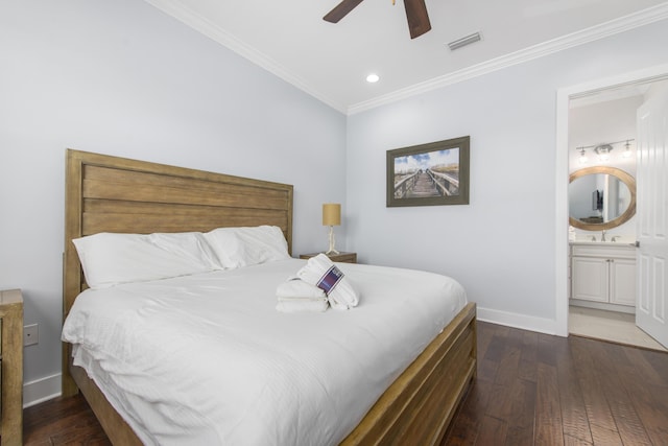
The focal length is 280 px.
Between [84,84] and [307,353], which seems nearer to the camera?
[307,353]

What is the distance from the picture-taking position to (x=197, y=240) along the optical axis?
86.0 inches

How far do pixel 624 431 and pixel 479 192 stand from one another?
223 centimetres

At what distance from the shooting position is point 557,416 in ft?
5.16

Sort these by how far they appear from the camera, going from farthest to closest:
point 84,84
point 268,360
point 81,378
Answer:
point 84,84
point 81,378
point 268,360

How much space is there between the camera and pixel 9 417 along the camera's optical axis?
1.32 m

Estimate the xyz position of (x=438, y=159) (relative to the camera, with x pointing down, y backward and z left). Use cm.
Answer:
(-77, -343, -127)

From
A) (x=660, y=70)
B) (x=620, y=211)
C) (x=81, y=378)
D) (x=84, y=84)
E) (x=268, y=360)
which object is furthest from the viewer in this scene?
(x=620, y=211)

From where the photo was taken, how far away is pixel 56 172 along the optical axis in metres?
1.79

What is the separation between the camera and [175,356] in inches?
34.2

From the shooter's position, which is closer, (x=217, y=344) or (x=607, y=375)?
(x=217, y=344)

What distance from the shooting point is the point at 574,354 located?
2.31m

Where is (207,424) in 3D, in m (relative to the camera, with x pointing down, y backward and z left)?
(0.49, -0.69, 0.31)

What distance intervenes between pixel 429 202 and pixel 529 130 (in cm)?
123

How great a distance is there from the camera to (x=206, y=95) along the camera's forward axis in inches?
100

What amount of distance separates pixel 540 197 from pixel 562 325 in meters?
1.23

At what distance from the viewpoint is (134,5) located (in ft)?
6.95

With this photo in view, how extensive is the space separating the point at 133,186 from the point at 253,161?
3.80 feet

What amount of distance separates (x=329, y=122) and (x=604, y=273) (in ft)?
13.2

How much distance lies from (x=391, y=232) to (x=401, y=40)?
86.1 inches

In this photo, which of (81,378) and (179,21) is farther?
(179,21)

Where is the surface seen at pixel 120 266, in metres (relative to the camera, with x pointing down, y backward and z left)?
(0.26, -1.70, 1.28)

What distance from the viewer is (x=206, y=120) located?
2.55 metres
